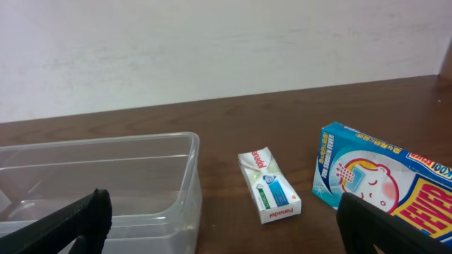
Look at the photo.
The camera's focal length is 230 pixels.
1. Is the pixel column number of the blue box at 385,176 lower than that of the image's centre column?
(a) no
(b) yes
a
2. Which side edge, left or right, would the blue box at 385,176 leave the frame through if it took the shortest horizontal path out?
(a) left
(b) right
b
